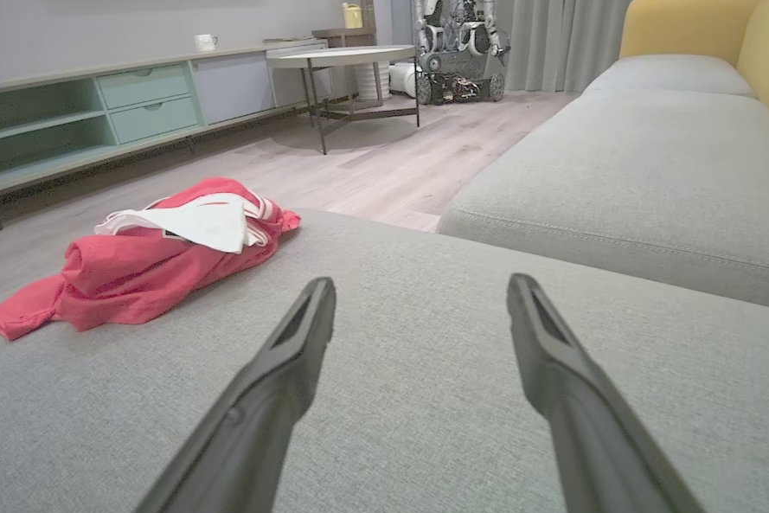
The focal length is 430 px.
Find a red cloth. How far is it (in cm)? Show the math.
Position in the image: (131, 271)
Endpoints: (136, 227), (153, 317)
Apparent size = sqrt((153 - 136)^2 + (317 - 227)^2) = 92 px
Physical size ≈ 8.3 cm
Depth = focal length * physical size / apparent size = 430 * 8.3 / 92 = 38.8 cm
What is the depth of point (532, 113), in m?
2.823
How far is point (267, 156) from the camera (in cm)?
225.0
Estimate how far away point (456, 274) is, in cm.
41.0
